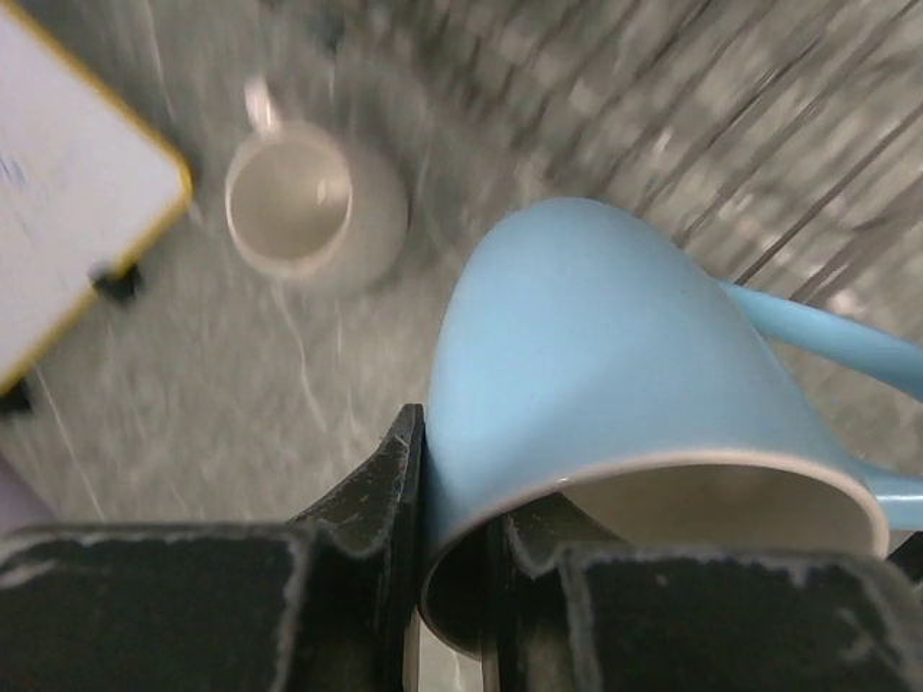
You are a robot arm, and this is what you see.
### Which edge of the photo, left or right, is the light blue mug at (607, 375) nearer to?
Right.

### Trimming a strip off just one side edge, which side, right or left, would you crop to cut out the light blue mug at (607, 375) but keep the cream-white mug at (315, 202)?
Right.

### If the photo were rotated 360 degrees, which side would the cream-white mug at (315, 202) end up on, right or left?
Left.

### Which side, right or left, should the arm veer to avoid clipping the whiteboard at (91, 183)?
Right.

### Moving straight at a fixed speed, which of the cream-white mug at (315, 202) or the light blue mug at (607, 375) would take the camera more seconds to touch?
The cream-white mug.

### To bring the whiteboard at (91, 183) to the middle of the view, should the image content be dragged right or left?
Right.

